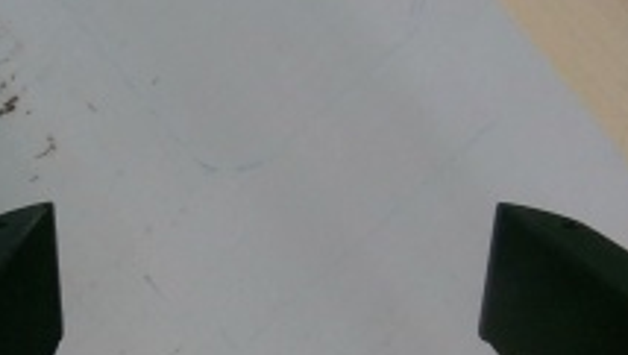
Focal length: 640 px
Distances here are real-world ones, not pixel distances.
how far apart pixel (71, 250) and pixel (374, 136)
7.3 inches
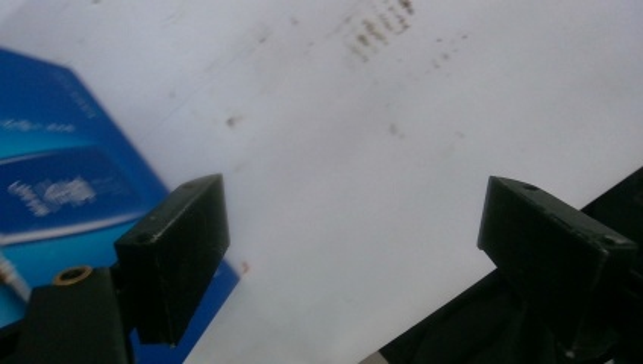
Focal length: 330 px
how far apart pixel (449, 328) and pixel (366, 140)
9.5 inches
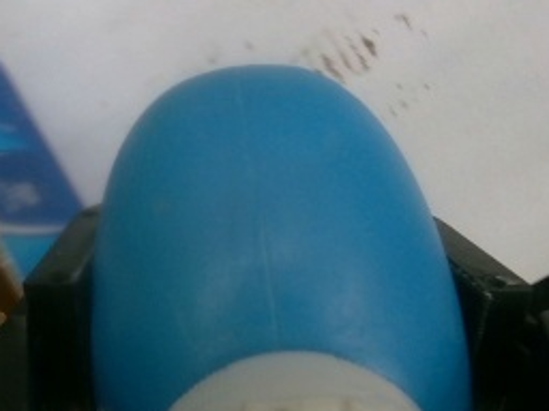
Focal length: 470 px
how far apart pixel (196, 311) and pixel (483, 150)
15.2 inches
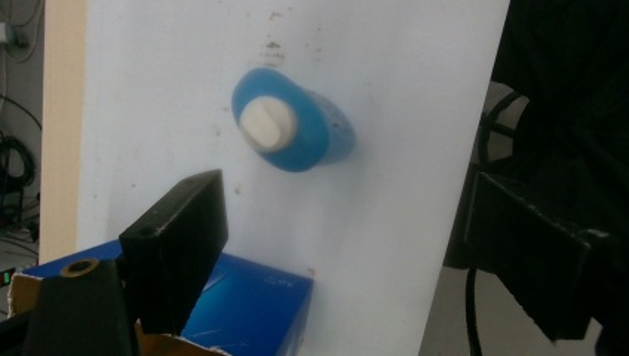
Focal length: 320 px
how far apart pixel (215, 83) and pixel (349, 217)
9.0 inches
